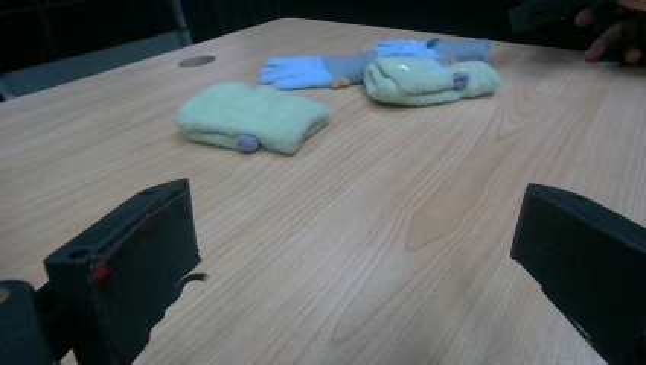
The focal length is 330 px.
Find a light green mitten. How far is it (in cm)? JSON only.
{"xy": [241, 117], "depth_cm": 25.2}
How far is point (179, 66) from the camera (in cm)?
44.2
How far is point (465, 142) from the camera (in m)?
0.239
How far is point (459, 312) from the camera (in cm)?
13.5
